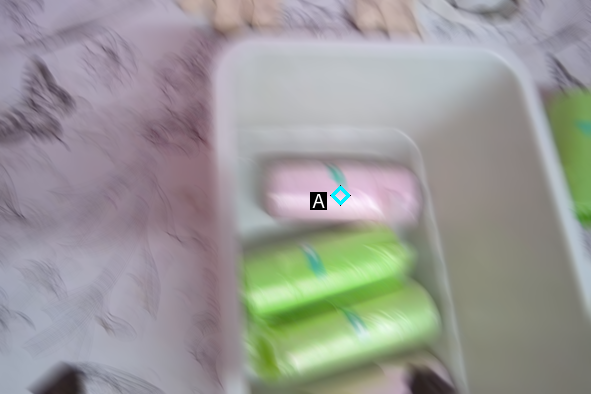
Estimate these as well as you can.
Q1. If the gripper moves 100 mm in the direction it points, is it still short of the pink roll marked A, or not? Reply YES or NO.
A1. YES

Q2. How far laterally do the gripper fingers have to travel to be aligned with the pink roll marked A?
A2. right by 79 mm

